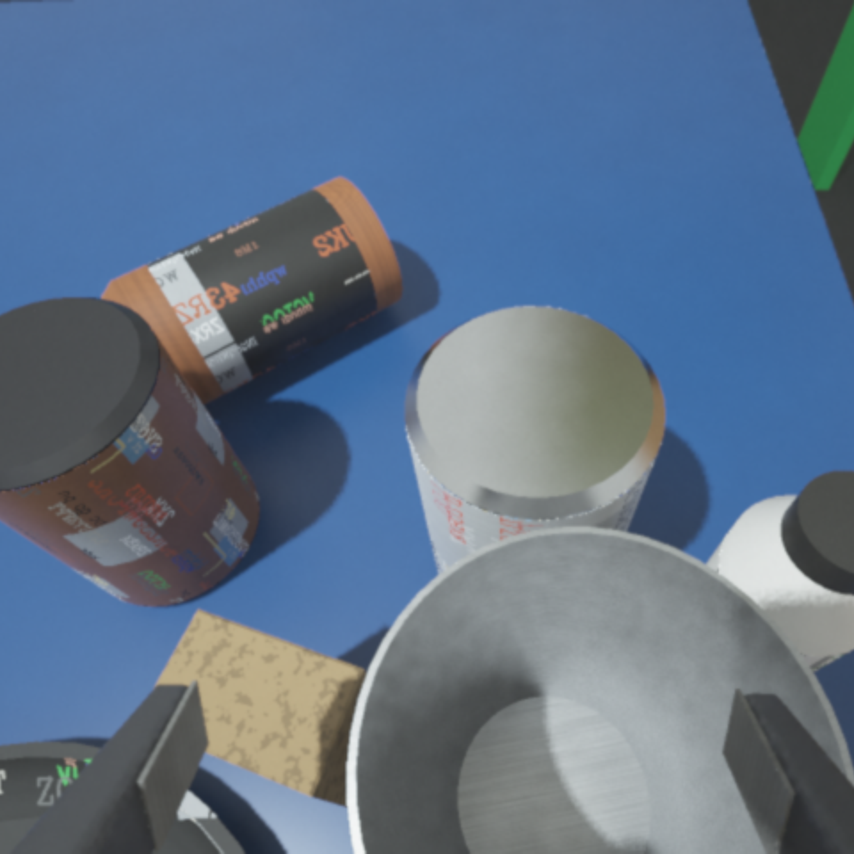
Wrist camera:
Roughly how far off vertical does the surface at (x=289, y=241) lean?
69 degrees

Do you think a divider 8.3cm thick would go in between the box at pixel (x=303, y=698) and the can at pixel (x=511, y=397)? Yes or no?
no

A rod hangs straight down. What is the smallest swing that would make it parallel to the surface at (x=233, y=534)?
0 degrees

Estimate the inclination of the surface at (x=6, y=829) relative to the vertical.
89 degrees

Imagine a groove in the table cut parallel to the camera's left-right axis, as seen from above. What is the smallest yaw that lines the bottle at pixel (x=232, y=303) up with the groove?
33 degrees

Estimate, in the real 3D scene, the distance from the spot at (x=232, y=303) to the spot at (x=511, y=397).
15.7cm

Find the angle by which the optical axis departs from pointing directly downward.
34 degrees

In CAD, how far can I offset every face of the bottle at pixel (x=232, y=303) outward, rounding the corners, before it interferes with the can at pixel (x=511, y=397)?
9.8cm

